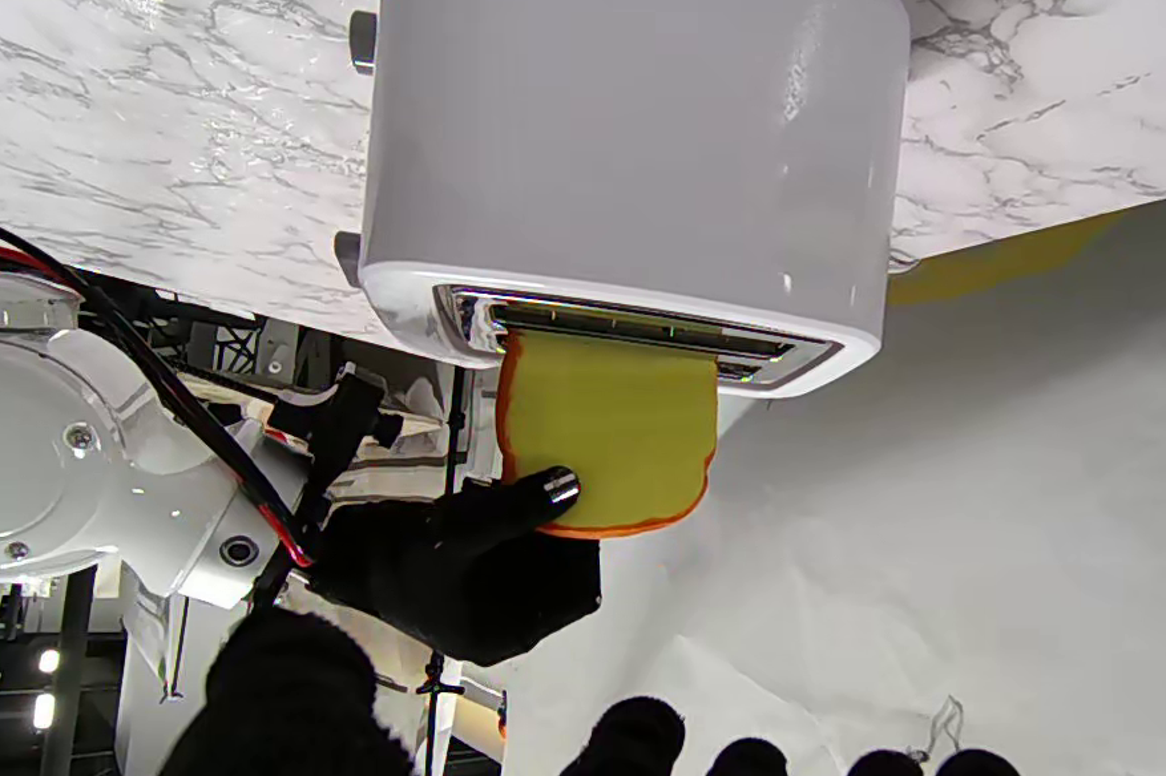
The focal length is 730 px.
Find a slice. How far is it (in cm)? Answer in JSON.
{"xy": [612, 435], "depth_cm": 34.3}
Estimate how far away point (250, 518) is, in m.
0.290
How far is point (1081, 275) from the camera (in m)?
0.682
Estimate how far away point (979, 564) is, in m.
0.693
